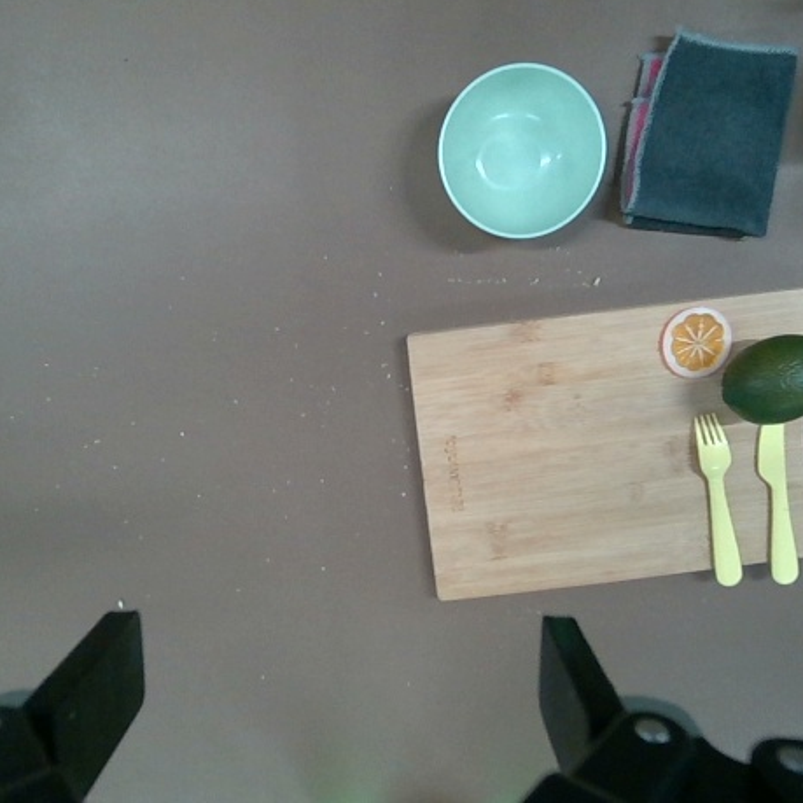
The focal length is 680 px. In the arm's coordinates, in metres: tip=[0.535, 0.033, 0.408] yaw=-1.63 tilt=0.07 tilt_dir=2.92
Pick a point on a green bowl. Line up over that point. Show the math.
Green bowl: pixel (522, 139)
Where the gripper would land: (379, 368)
Error right in the image ~ 0.112 m
Error up in the image ~ 0.178 m
Image right, in the arm's axes = (cos(yaw), sin(yaw)) = (cos(-1.63), sin(-1.63)) = (-0.059, -0.998)
Image up, in the arm's axes = (-sin(yaw), cos(yaw)) = (0.998, -0.059)
Move = error right * image right + error up * image up = 0.112 * (-0.059, -0.998) + 0.178 * (0.998, -0.059) = (0.171, -0.122) m
New position = tip + move = (0.535, 0.033) + (0.171, -0.122) = (0.706, -0.089) m
Distance to move = sqrt(0.171**2 + (-0.122)**2) = 0.210 m
Lined up already (within 0.02 m)? 0.210 >= 0.02, so no
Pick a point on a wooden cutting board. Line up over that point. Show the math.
Wooden cutting board: pixel (565, 483)
Where the gripper would land: (379, 368)
Error right in the image ~ 0.155 m
Error up in the image ~ -0.099 m
Image right, in the arm's axes = (cos(yaw), sin(yaw)) = (cos(-1.63), sin(-1.63)) = (-0.059, -0.998)
Image up, in the arm's axes = (-sin(yaw), cos(yaw)) = (0.998, -0.059)
Move = error right * image right + error up * image up = 0.155 * (-0.059, -0.998) + (-0.099) * (0.998, -0.059) = (-0.108, -0.149) m
New position = tip + move = (0.535, 0.033) + (-0.108, -0.149) = (0.427, -0.116) m
Distance to move = sqrt((-0.108)**2 + (-0.149)**2) = 0.184 m
Lined up already (within 0.02 m)? 0.184 >= 0.02, so no
